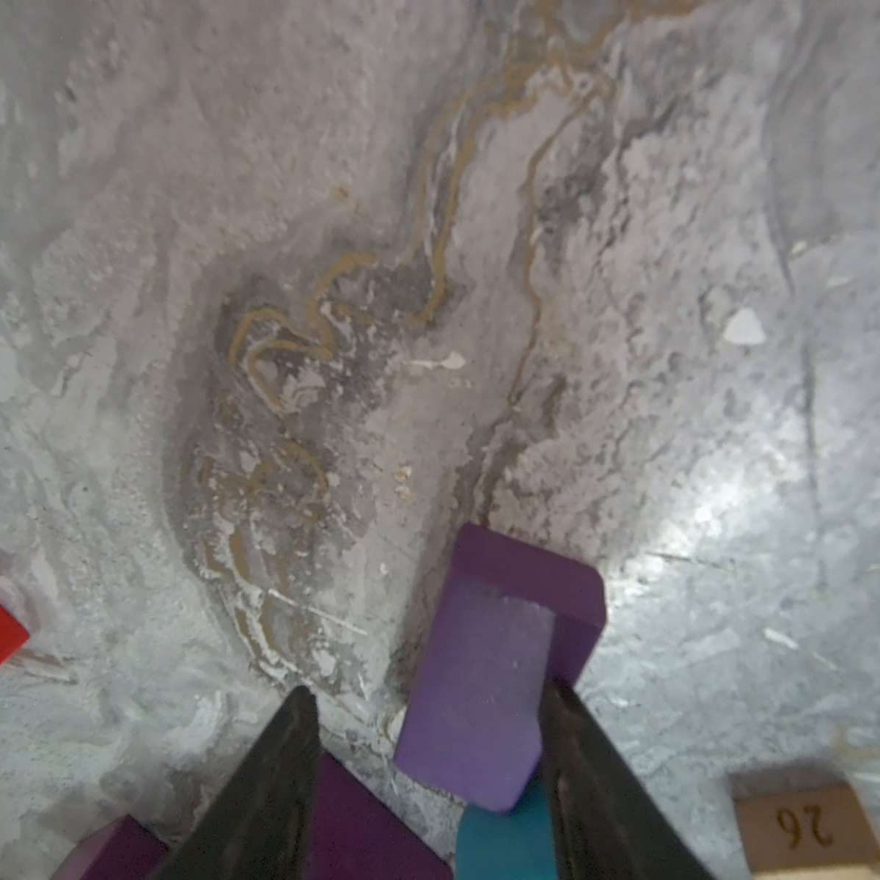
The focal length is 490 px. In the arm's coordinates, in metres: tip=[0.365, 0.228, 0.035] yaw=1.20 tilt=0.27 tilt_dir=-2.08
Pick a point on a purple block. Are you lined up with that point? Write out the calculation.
Purple block: at (493, 670)
Going straight down, the gripper lands at: (447, 681)
Error right in the image: about 0.009 m
Error up in the image: about 0.005 m
Image right, in the arm's axes = (cos(yaw), sin(yaw)) = (cos(1.20), sin(1.20)) = (0.362, 0.932)
Image up, in the arm's axes = (-sin(yaw), cos(yaw)) = (-0.932, 0.362)
Move = error right * image right + error up * image up = 0.009 * (0.362, 0.932) + 0.005 * (-0.932, 0.362) = (-0.001, 0.010) m
Target = tip + move = (0.365, 0.228) + (-0.001, 0.010) = (0.364, 0.238) m
Length of the move = sqrt((-0.001)^2 + 0.010^2) = 0.010 m
Lined up (within 0.02 m)? 0.010 < 0.02, so yes
